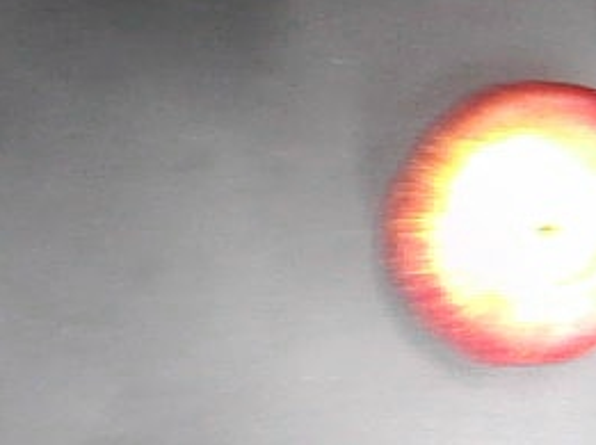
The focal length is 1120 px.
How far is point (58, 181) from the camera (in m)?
0.360
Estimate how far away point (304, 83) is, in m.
0.357
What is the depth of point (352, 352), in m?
0.360
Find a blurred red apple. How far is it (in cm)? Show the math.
Pixel: (533, 217)
Endpoints: (530, 85), (530, 363)
Span in pixels = 363 - 85 = 278 px
Physical span ≈ 7.2 cm
Distance = focal length × physical span / span in pixels = 1120 × 7.2 / 278 = 29.0 cm
